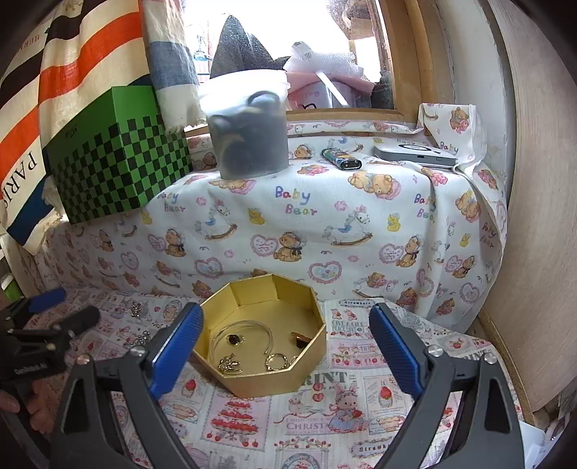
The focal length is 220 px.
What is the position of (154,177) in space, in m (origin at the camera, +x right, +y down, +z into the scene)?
(-0.148, -0.074, 0.207)

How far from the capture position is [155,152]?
0.669 ft

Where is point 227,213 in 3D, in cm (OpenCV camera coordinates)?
(-5.8, -2.9, 21.0)

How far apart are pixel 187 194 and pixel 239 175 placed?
0.185 ft

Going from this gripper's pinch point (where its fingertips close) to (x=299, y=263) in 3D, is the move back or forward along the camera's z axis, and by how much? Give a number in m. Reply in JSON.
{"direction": "forward", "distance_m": 0.104}

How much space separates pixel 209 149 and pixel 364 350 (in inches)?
12.35

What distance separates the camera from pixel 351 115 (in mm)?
280

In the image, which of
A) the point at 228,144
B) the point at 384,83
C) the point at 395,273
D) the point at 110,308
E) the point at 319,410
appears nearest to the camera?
the point at 319,410

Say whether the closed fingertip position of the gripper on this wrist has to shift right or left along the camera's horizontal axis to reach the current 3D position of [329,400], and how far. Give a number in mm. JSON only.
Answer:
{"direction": "right", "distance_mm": 33}

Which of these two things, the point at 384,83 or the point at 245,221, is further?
the point at 384,83

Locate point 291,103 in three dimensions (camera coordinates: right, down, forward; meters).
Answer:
(0.007, -0.243, 0.330)

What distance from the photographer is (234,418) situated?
13.6 cm

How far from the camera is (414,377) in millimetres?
57

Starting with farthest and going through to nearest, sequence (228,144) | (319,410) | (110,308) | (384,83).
(384,83) > (110,308) > (228,144) > (319,410)

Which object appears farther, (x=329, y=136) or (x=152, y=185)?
(x=329, y=136)

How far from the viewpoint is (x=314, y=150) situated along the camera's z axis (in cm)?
26.5

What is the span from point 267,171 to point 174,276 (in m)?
0.18

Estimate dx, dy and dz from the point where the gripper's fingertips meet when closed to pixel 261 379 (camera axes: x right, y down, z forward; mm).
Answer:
(-20, 62, 8)

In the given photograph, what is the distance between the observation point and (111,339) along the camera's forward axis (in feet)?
0.66

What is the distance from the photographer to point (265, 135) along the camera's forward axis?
189mm

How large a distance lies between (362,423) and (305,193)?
0.20 meters

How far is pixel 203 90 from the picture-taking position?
160 mm

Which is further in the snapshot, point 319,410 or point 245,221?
point 245,221

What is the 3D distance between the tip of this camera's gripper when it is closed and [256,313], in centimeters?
12.3

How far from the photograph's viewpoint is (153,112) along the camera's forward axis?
0.611ft

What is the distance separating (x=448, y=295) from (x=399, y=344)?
244mm

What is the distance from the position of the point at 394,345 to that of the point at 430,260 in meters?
0.16
